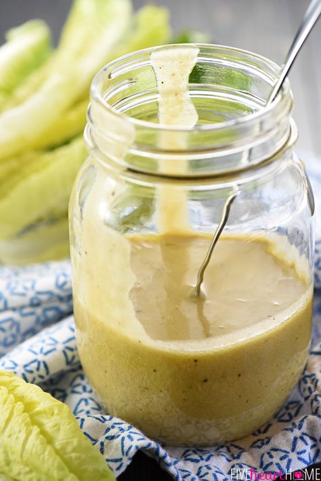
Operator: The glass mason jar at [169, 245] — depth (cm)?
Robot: 40.0
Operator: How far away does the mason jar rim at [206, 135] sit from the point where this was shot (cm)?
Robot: 34.9
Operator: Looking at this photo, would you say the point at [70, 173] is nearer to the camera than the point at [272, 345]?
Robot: No.
